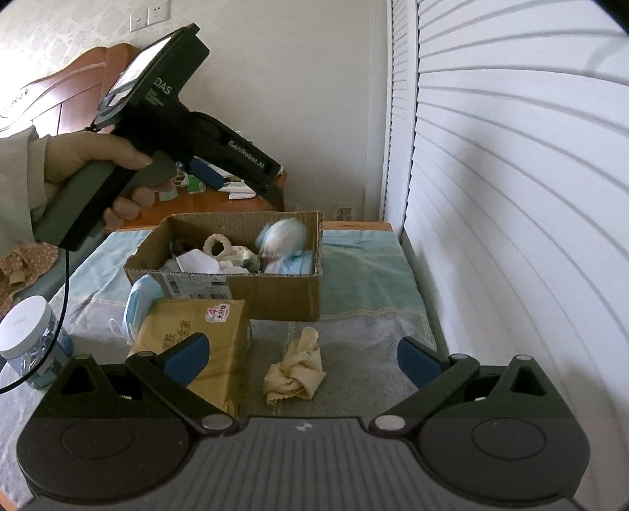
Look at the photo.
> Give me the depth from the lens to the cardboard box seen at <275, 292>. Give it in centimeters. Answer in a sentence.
The cardboard box seen at <275, 292> has a depth from the camera of 29.0 cm.
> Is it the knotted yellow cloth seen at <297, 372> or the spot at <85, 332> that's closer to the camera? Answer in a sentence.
Checking the knotted yellow cloth seen at <297, 372> against the spot at <85, 332>, the one with less depth is the knotted yellow cloth seen at <297, 372>.
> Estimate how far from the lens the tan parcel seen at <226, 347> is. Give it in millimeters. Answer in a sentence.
The tan parcel seen at <226, 347> has a depth from the camera of 216 mm.
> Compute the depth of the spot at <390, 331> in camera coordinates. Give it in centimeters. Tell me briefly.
The spot at <390, 331> is at a depth of 28.8 cm.
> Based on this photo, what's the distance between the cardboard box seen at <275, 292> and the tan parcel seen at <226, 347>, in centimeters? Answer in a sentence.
A string stretched from the cardboard box seen at <275, 292> to the tan parcel seen at <226, 347> would measure 8.9 cm.
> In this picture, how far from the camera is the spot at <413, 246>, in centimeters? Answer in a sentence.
Seen from the camera, the spot at <413, 246> lies at a depth of 44.8 cm.
